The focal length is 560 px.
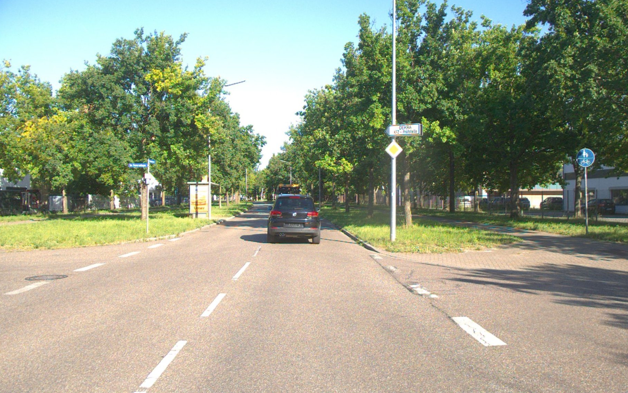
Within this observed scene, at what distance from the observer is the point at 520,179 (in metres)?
36.4

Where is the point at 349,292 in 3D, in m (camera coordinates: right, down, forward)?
(0.59, 1.51, 9.13)

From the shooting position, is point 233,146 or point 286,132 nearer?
point 233,146

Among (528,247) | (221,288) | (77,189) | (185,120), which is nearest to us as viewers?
(221,288)

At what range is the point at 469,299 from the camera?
8674mm

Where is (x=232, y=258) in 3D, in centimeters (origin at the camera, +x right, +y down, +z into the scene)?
(-210, 152, 1439)

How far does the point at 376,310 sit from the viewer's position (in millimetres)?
7798

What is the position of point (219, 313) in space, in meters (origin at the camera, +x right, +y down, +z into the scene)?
(-1.24, 1.48, 7.38)

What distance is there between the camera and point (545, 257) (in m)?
14.6

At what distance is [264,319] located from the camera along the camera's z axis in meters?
7.14

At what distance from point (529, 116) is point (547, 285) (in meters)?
19.5

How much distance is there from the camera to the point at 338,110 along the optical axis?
36.0m

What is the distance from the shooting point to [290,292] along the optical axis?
9.14 meters

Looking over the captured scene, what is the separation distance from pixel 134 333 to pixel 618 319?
5.98m

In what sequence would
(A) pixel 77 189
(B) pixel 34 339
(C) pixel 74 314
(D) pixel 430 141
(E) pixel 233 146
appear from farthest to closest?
(A) pixel 77 189, (E) pixel 233 146, (D) pixel 430 141, (C) pixel 74 314, (B) pixel 34 339

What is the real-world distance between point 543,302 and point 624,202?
68.1 ft

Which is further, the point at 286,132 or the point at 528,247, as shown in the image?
the point at 286,132

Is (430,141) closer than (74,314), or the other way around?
(74,314)

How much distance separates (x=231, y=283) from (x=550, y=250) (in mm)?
10240

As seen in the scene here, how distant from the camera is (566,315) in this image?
730 cm

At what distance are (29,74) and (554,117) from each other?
31.6 metres

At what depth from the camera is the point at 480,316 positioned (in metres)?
7.33

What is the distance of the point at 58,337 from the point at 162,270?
5794mm
